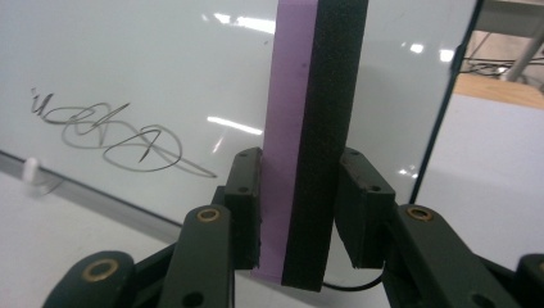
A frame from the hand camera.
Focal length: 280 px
> Can you tell me whether the scribble @ (x=116, y=131) or the spot at (x=235, y=32) is closer to the camera?
spot at (x=235, y=32)
> Can you tell me whether the spot at (x=27, y=263) or the spot at (x=46, y=200) is closer to the camera?
spot at (x=27, y=263)
> Can you tell me whether the spot at (x=78, y=173) or the spot at (x=189, y=161) is closer to the camera?
spot at (x=189, y=161)
> What's the camera depth reading for the spot at (x=190, y=170) in inches? No need to be exact.
8
